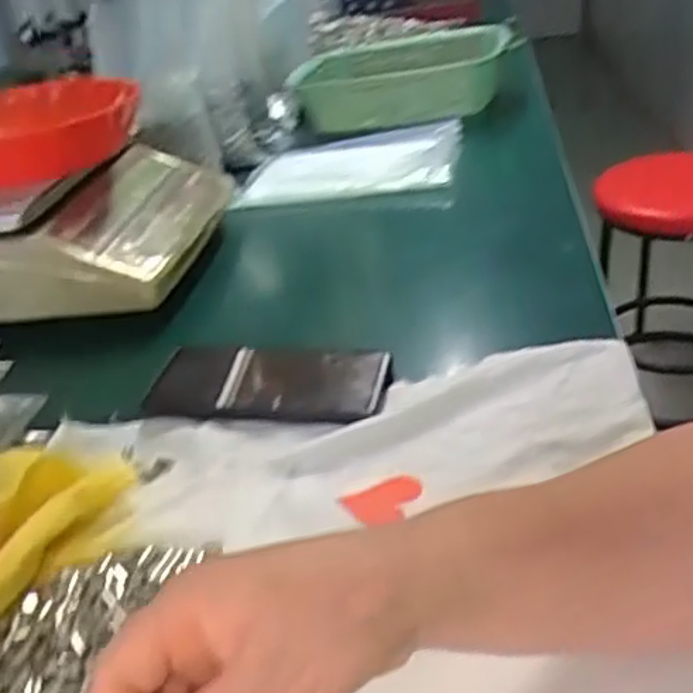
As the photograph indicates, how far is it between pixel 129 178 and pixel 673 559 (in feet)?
2.150

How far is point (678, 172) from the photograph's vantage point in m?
1.466

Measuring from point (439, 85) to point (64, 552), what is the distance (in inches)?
29.81

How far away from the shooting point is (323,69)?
112.1cm

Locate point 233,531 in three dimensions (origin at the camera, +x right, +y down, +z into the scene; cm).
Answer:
(-6.2, 10.3, 45.4)

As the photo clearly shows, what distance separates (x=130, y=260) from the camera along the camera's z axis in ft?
2.338

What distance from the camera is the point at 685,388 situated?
156.0 cm

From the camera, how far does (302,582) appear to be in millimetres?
267

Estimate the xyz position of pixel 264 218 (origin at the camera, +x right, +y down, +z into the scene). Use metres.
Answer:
(-0.088, -0.139, 0.889)

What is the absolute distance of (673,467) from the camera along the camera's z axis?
0.338 meters

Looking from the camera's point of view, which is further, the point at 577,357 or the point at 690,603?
the point at 577,357

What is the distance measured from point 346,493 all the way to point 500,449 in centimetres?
9.4

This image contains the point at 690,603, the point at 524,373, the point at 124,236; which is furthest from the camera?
the point at 124,236

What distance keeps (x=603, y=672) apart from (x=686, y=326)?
168.8 centimetres

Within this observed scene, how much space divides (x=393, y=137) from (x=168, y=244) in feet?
1.281

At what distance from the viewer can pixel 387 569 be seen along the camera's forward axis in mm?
270

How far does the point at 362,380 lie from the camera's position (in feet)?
1.806

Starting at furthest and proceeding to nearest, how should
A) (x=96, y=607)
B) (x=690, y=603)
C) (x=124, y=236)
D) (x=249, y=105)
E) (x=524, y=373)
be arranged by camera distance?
(x=249, y=105), (x=124, y=236), (x=524, y=373), (x=96, y=607), (x=690, y=603)

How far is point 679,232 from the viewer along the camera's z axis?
56.33 inches

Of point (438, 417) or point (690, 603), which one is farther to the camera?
point (438, 417)

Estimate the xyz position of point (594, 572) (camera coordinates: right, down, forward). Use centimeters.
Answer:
(9.4, 8.6, 30.1)

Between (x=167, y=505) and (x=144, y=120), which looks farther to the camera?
(x=144, y=120)

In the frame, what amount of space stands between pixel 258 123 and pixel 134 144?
26.8 cm
